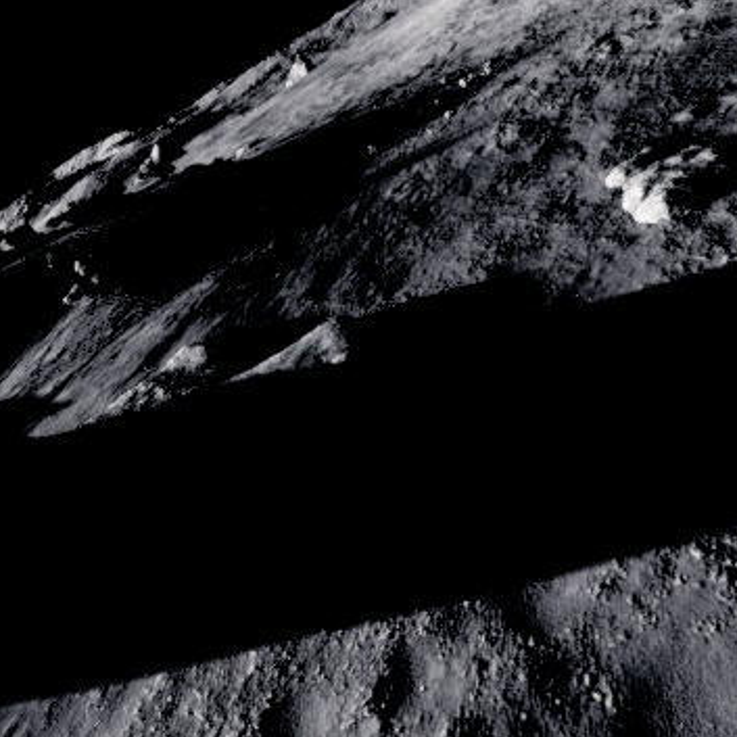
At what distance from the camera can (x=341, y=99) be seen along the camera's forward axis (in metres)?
56.5

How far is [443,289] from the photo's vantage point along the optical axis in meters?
10.7

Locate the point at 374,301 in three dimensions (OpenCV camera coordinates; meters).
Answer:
(0.17, -1.12, 11.66)

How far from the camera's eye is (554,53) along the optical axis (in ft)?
72.4

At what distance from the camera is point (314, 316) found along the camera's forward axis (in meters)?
12.4

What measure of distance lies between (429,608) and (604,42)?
19.5 meters

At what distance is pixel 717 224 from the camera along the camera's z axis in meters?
8.29

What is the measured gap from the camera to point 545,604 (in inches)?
195

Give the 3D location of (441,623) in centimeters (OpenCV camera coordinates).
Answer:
(62, 209, 530)

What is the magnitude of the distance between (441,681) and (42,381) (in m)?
14.4

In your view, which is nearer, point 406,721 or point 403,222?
point 406,721

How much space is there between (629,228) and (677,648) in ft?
21.8

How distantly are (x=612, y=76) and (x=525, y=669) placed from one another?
51.7ft

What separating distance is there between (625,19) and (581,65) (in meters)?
3.95

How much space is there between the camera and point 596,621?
15.2 feet

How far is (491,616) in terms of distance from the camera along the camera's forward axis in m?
5.11

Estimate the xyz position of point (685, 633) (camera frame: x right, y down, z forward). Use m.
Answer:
(2.15, 1.79, 4.22)

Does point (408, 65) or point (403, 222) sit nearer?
point (403, 222)

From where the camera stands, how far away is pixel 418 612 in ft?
18.1

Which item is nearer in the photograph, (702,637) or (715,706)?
(715,706)

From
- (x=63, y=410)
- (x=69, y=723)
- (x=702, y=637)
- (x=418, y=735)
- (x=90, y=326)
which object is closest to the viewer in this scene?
(x=702, y=637)

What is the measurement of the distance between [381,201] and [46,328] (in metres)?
9.94

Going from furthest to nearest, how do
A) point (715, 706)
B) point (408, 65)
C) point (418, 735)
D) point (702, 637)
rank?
1. point (408, 65)
2. point (418, 735)
3. point (702, 637)
4. point (715, 706)
